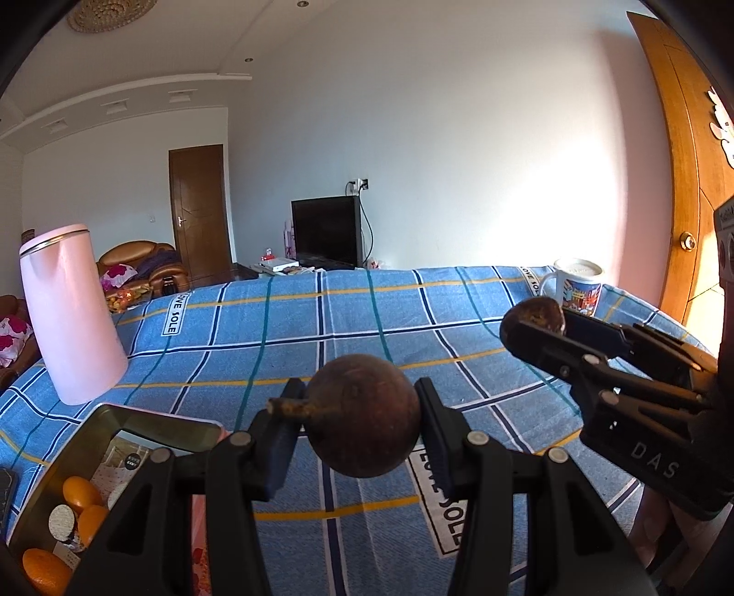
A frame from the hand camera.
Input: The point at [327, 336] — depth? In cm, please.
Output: I'd estimate 36.2 cm.
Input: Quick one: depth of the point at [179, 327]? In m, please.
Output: About 0.359 m.
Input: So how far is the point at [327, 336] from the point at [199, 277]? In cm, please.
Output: It comes to 426.2 cm.
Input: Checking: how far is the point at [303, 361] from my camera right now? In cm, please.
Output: About 31.9 cm.
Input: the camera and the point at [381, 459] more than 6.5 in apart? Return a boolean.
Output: false
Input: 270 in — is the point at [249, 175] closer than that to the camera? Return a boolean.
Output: true
